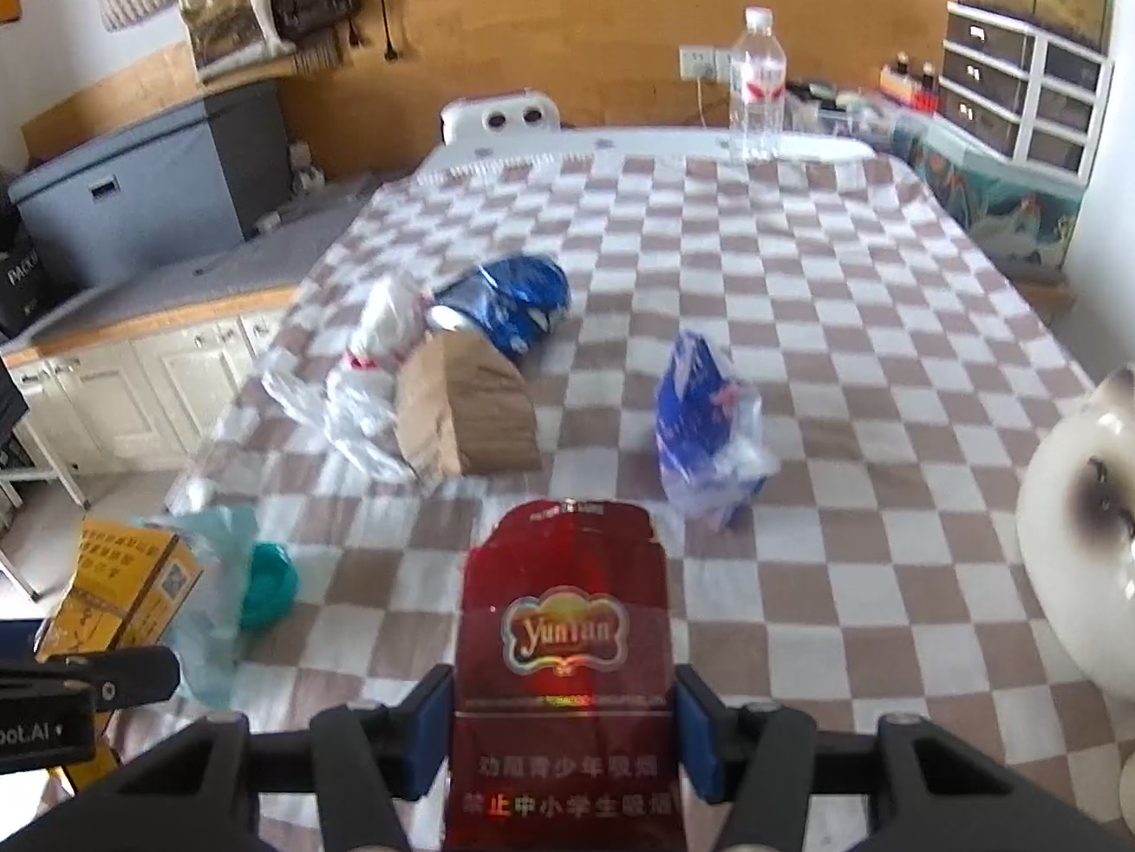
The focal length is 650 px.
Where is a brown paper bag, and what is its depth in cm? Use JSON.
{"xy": [465, 413], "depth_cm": 32.6}
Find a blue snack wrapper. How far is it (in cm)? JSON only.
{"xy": [715, 460], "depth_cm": 29.7}
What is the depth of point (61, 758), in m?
0.111
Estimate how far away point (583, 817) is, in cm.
10.6
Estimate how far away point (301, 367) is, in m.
0.469
